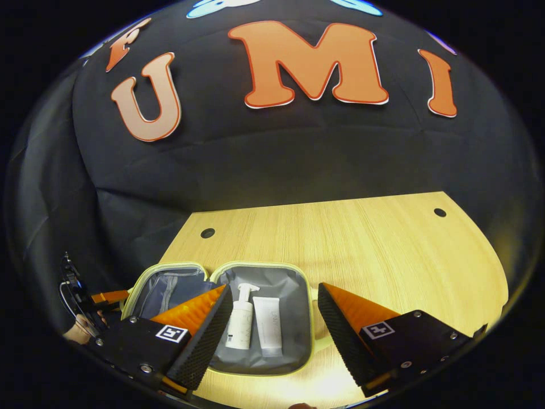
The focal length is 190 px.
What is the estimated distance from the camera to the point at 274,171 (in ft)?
1.748

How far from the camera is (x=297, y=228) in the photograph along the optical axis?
0.551 metres

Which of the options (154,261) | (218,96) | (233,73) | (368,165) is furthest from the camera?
(154,261)

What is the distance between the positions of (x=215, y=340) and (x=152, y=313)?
371mm

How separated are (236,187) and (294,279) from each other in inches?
14.80

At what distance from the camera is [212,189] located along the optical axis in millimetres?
596

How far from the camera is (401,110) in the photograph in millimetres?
339

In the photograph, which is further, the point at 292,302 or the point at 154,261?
the point at 154,261

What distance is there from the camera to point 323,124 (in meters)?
0.411

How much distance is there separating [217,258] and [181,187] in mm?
308

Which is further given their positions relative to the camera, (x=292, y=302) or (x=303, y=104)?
(x=303, y=104)

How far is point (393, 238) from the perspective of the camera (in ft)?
1.402

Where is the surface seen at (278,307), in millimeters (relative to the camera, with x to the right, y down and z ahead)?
(14, 240, 325)

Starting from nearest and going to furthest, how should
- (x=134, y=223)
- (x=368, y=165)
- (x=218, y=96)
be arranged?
(x=218, y=96)
(x=368, y=165)
(x=134, y=223)

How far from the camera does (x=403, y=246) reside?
1.296 feet

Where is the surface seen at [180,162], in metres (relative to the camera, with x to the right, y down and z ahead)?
(-0.287, -0.153, 0.511)

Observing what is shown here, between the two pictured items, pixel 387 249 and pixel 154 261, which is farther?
pixel 154 261

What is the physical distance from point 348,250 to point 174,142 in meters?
0.600

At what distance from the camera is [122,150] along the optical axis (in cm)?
44.1

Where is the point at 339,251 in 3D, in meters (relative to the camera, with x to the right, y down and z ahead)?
(0.176, 0.140, 0.443)

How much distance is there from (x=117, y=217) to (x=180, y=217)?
1.040 feet

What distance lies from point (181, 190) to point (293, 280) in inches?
19.75

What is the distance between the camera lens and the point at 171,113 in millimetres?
382
